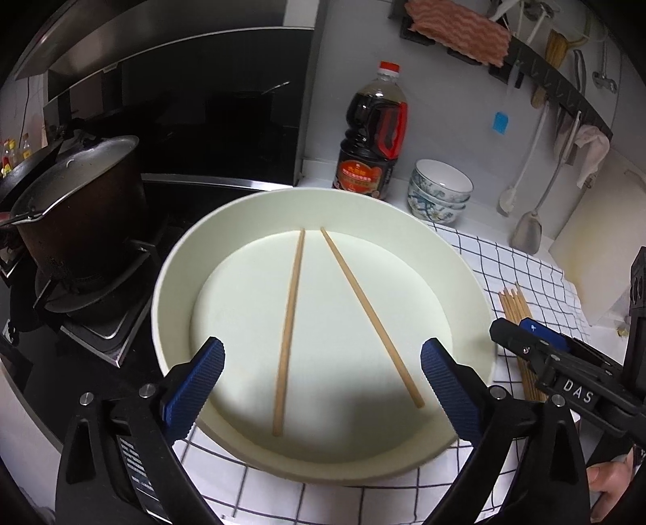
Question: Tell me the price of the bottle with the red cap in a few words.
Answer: Can't tell from the photo

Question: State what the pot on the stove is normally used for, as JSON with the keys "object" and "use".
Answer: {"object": "pot", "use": "cooking food"}

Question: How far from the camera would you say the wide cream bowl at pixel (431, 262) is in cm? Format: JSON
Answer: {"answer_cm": 27.0}

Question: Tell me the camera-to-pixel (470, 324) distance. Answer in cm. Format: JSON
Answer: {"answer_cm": 20.8}

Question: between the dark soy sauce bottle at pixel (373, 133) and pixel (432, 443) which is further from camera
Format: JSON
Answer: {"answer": "dark soy sauce bottle at pixel (373, 133)"}

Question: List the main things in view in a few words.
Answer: Basin, chopsticks, pot, stove, bottle, stacked bowls, hanging utensils, checked cloth, gripper

